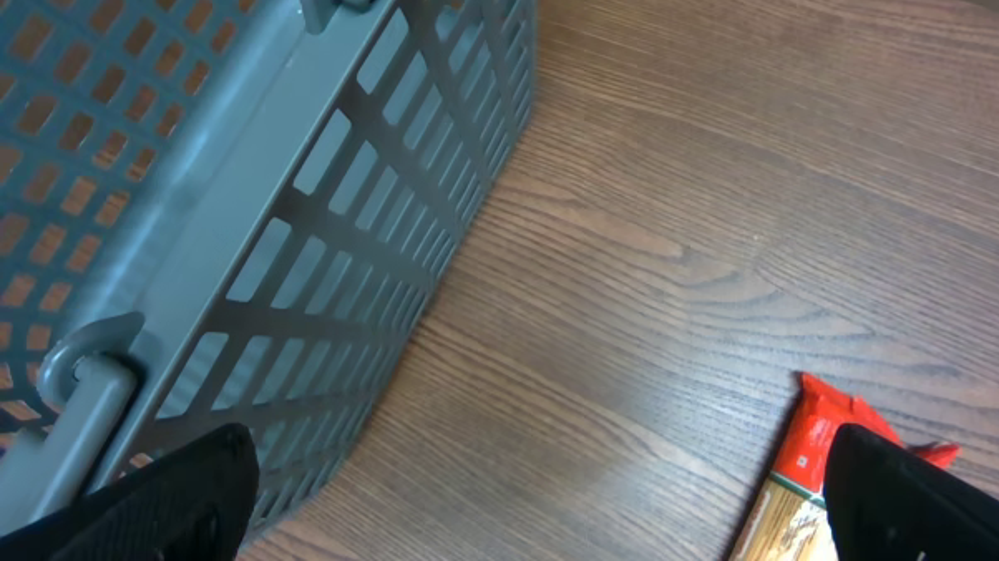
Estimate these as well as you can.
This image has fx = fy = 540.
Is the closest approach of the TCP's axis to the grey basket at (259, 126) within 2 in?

no

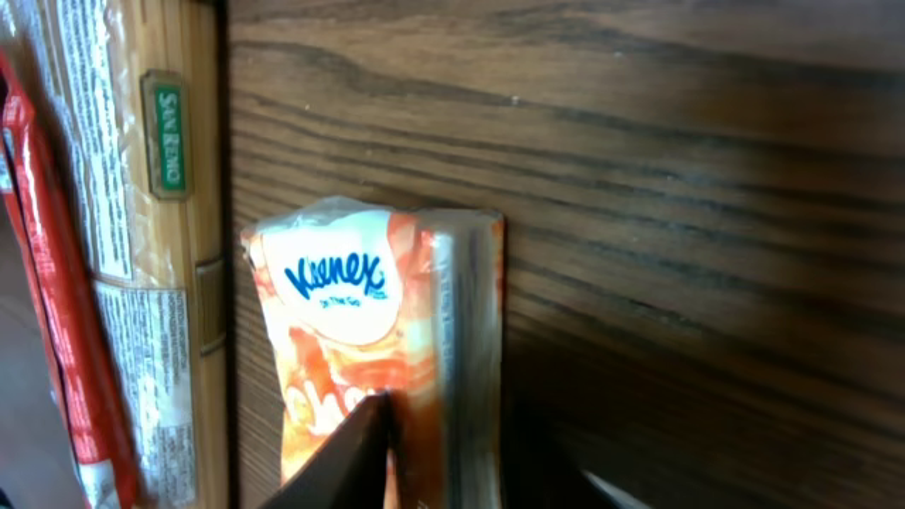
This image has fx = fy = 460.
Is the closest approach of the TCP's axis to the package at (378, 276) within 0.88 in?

no

